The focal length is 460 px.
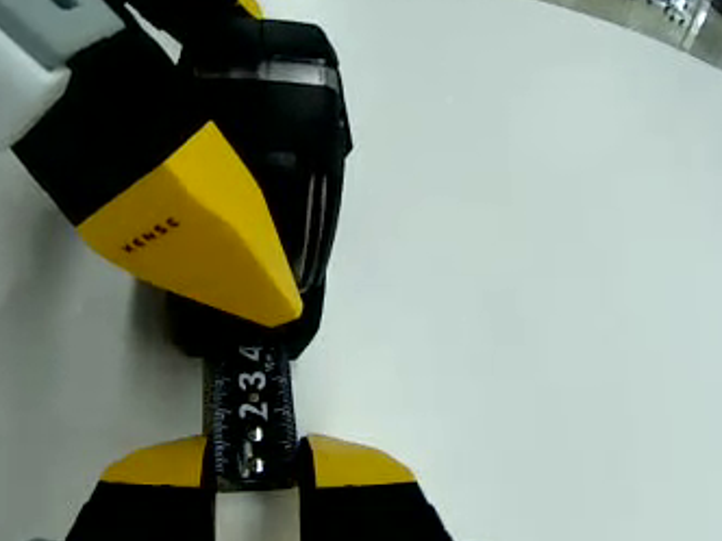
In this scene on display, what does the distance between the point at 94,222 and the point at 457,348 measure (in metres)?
0.13

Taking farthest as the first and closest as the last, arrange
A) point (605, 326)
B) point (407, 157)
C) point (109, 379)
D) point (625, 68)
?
point (625, 68) > point (407, 157) > point (605, 326) > point (109, 379)

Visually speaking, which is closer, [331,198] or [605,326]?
[331,198]

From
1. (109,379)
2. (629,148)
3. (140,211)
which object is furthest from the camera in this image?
(629,148)

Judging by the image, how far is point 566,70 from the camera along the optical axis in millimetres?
322

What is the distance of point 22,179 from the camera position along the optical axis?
16.3 cm

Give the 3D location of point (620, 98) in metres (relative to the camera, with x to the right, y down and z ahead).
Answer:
(0.224, -0.131, 0.321)

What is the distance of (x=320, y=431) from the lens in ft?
0.45

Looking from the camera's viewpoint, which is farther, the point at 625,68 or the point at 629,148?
the point at 625,68

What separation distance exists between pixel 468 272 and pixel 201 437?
123 mm

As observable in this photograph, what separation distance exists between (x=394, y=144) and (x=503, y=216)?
0.06 meters

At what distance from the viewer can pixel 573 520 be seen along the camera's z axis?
0.14m

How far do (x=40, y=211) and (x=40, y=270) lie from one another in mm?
31

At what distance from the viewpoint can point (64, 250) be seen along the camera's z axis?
5.90 inches

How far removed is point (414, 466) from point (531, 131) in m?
0.20

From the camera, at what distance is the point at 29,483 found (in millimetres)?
103

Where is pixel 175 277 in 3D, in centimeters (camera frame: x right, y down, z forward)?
(-3.5, 0.2, 8.2)

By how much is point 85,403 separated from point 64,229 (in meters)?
0.07

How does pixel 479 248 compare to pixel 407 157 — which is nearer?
pixel 479 248

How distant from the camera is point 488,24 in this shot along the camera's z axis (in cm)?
33.9

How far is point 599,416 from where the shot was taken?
160mm

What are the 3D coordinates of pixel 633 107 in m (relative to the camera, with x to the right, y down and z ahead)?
(0.234, -0.123, 0.318)

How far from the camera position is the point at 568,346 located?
17.5cm
